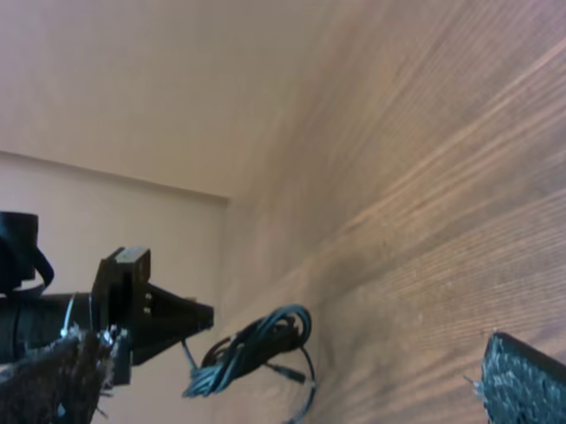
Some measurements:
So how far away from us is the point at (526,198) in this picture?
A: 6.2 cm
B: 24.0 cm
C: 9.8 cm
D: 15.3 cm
B
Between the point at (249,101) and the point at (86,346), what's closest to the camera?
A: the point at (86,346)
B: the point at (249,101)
A
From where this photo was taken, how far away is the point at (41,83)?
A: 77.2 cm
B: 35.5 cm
A
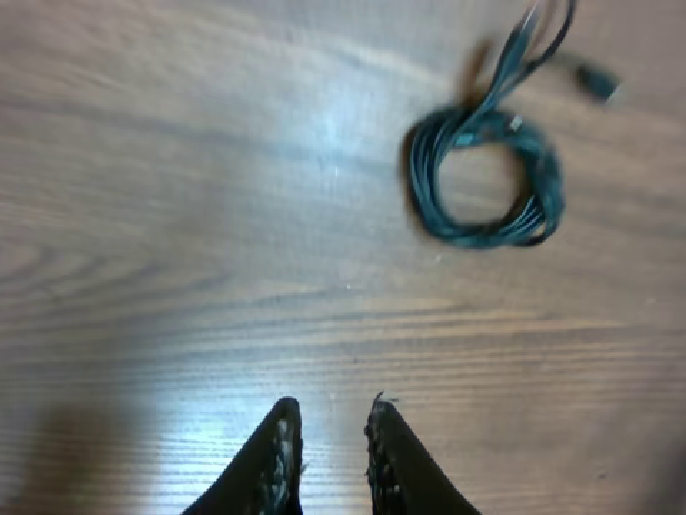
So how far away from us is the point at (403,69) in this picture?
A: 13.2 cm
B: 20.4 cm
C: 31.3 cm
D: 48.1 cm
C
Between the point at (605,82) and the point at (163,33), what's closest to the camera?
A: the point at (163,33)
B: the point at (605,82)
A
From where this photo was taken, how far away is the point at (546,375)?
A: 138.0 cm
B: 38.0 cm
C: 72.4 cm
B
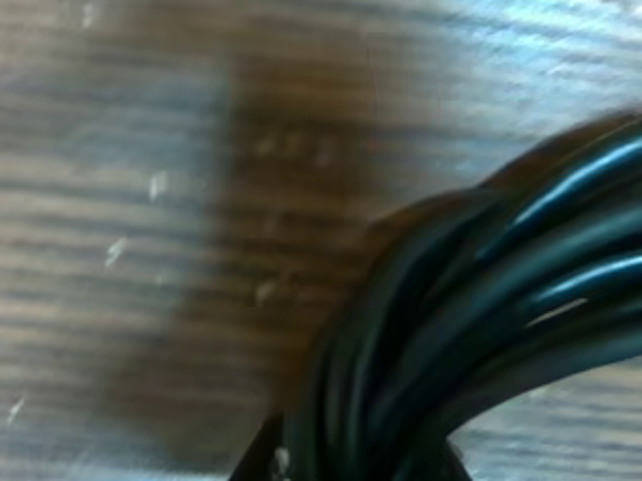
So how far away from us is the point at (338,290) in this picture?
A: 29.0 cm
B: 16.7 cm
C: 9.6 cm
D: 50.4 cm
C
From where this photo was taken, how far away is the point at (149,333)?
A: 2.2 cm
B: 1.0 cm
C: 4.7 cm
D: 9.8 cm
D
